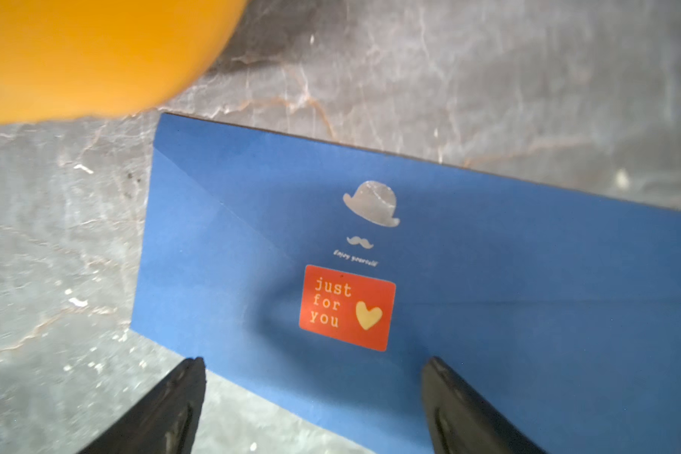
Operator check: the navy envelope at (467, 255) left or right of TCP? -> right
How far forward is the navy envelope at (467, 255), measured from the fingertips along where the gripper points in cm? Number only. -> 1.6
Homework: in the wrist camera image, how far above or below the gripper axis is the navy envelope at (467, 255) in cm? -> up: 3.8
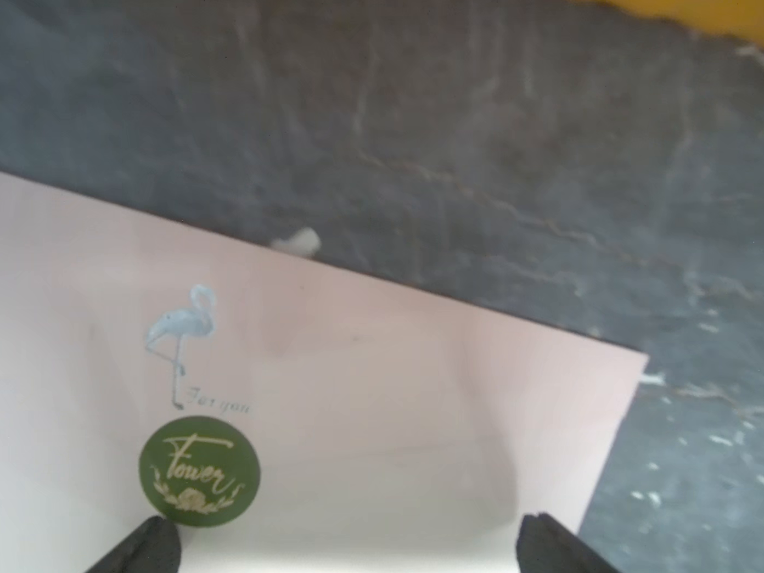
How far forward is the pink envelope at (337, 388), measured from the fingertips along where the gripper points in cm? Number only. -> 1.4
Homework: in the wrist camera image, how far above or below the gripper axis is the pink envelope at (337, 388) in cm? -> up: 3.2
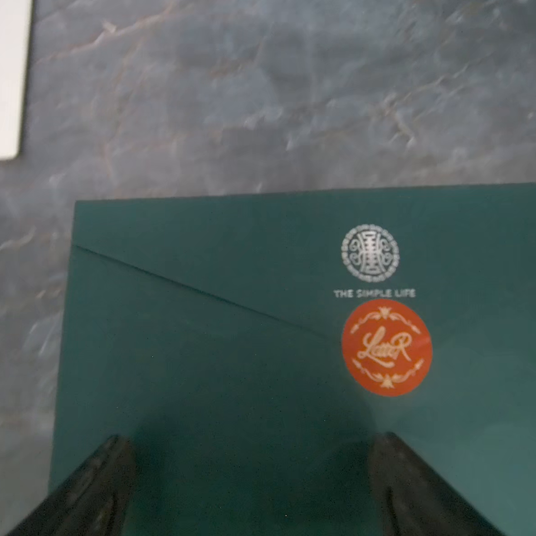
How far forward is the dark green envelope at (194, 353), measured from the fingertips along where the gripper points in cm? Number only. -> 1.7
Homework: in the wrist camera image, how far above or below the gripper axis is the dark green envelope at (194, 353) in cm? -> up: 2.1
